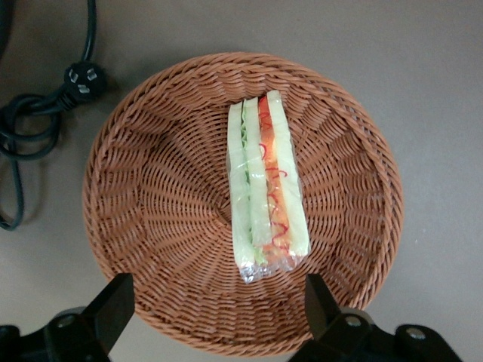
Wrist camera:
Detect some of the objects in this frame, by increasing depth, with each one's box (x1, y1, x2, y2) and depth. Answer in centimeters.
wrapped sandwich: [228, 90, 310, 283], 19.0 cm
black power cable: [0, 0, 107, 231], 27.5 cm
brown wicker basket: [83, 53, 403, 356], 31.4 cm

